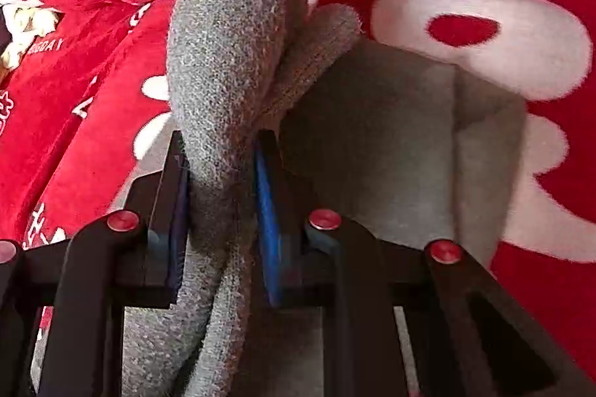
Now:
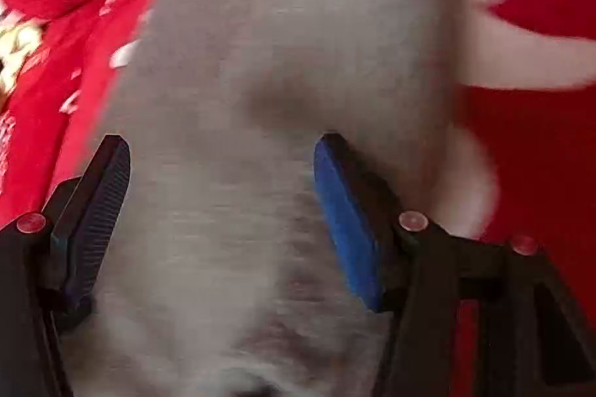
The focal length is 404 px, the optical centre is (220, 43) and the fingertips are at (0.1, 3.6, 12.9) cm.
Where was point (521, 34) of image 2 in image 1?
[551, 203]
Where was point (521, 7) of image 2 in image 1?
[557, 180]
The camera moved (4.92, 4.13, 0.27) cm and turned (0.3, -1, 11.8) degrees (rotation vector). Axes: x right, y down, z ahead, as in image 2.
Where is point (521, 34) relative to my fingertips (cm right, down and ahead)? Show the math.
In image 1: (551, 203)
Lens distortion: too large to triangulate
Depth by eye ≈ 11.1 cm
Right of the camera ≈ 10.4 cm
Down from the camera ≈ -0.3 cm
Offset = (right, down, depth) − fingertips = (10.4, -0.3, 11.1) − (0.1, 3.6, 12.9) = (10.3, -3.9, -1.8) cm
If I closed now, would that point be between the fingertips? no
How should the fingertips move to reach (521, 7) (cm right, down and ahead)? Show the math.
In image 1: (557, 180)
Lens distortion: too large to triangulate
Depth by eye ≈ 11.4 cm
Right of the camera ≈ 10.7 cm
Down from the camera ≈ -1.3 cm
Offset = (right, down, depth) − fingertips = (10.7, -1.3, 11.4) − (0.1, 3.6, 12.9) = (10.6, -4.9, -1.5) cm
If I closed now, would that point be between the fingertips? no
